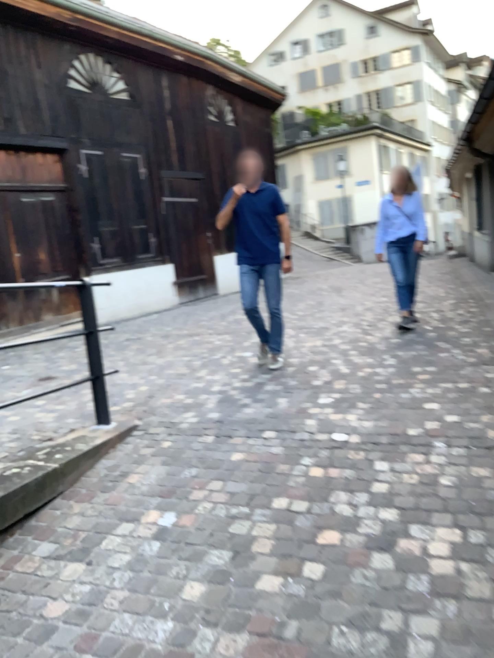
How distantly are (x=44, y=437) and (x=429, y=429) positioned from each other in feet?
7.82

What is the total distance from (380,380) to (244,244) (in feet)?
5.27

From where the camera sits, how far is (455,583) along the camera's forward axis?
1909mm

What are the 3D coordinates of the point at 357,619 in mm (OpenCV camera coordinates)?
(362, 964, 1792)

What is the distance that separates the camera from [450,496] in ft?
7.96

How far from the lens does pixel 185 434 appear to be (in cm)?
349

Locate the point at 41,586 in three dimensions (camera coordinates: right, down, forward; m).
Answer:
(-0.81, 1.05, 2.19)

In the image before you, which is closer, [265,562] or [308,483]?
[265,562]

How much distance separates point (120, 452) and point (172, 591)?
139 cm

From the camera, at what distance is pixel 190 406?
399cm

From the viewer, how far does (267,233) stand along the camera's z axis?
4625mm

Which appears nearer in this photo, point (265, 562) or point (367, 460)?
point (265, 562)

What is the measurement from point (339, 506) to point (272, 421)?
1.13 meters

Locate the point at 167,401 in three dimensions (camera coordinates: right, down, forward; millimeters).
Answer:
(-588, 593, 4148)

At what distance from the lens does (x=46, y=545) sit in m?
2.48

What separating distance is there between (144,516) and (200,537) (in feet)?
1.20

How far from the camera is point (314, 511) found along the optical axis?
8.09ft

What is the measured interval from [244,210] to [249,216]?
62mm

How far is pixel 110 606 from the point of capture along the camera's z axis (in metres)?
2.01

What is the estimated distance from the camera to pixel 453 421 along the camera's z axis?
3.20 m
